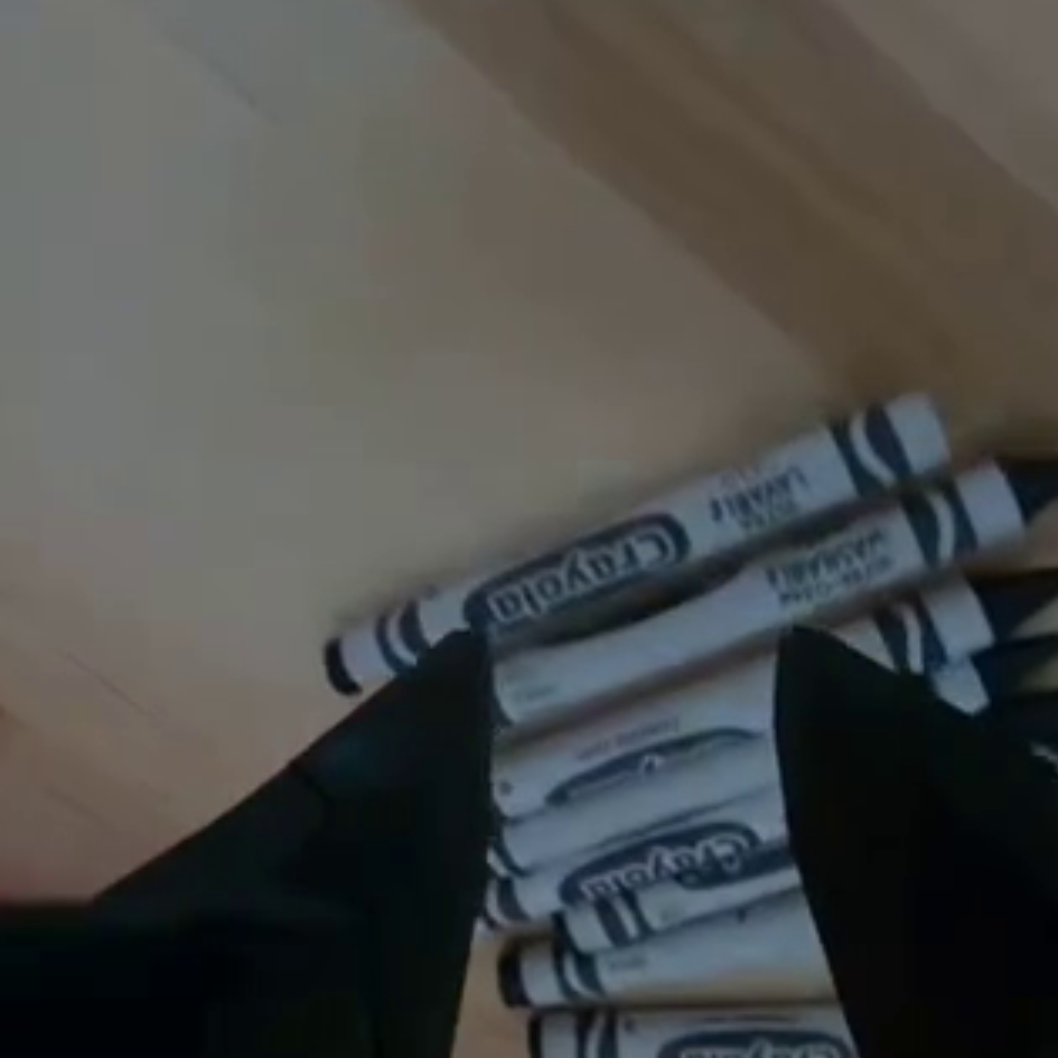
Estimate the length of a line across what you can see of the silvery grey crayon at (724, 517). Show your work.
Actual span ≈ 8.3 cm
Endpoints: (334, 682), (938, 427)
Span in pixels = √((938 − 334)² + (682 − 427)²) = 656 px
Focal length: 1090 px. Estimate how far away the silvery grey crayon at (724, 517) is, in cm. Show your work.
Distance = focal length × actual span ÷ span in pixels = 1090 × 8.3 ÷ 656 = 13.8 cm
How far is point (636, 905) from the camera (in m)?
0.15
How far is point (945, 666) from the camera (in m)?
0.13
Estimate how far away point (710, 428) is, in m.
0.13
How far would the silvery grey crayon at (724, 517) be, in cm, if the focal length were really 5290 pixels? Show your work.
Distance = focal length × actual span ÷ span in pixels = 5290 × 8.3 ÷ 656 = 66.9 cm
